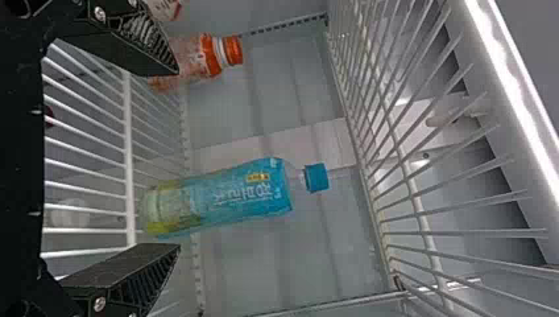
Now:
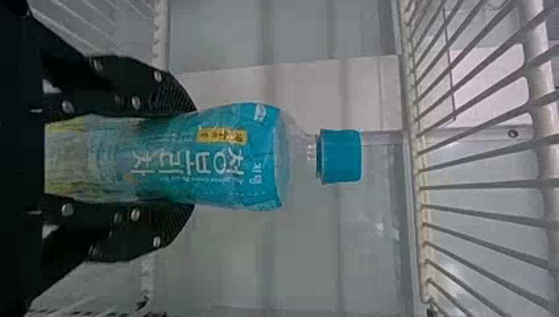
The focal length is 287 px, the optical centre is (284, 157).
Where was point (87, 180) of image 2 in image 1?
[188, 214]
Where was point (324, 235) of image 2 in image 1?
[319, 243]
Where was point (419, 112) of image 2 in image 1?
[364, 151]
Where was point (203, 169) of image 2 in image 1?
[252, 195]
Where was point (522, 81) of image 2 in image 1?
[421, 123]
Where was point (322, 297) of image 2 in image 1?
[325, 287]
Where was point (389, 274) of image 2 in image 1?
[367, 261]
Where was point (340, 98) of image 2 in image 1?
[314, 149]
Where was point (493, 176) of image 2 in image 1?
[419, 184]
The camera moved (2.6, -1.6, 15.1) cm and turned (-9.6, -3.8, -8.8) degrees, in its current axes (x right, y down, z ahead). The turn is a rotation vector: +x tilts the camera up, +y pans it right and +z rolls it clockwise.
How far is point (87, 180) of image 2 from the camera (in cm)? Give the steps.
Match in image 1: (188, 214)
Lens distortion: small
Without the rotation = (188, 214) rotated by (9.6, 3.8, 8.8) degrees = (206, 151)
Disparity in x = 206 - 87 = 119 px
Pixels from centre = 206 - 284 = -78 px
Depth = (focal length × move right - pixels from centre × move ahead) / disparity = (287 × 2.6 - (-78) × 15.1) / 119 = (746.2 - (-1177.8)) / 119 = 1924 / 119 = 16.2 cm
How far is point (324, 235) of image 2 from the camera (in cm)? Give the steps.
Match in image 1: (319, 243)
Lens distortion: small
Without the rotation = (319, 243) rotated by (9.6, 3.8, 8.8) degrees = (327, 199)
Disparity in y = 199 - 235 = -36 px
Pixels from centre = 199 - 157 = 42 px
Depth = (focal length × move down - pixels from centre × move ahead) / disparity = (287 × (-1.6) - 42 × 15.1) / (-36) = (-459.2 - 634.2) / (-36) = -1093.4 / (-36) = 30.4 cm
